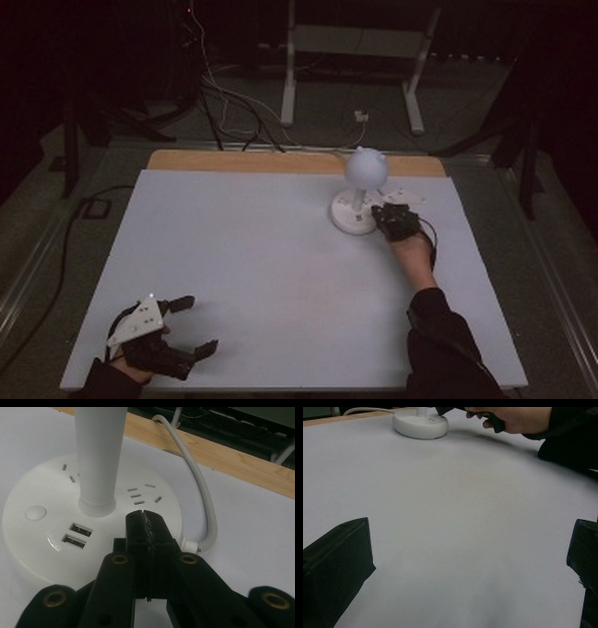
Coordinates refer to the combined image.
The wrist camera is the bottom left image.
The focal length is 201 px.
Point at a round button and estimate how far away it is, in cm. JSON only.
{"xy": [36, 513], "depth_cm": 12.3}
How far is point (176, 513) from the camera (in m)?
0.137
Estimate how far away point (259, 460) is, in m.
0.289
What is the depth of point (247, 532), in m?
0.174
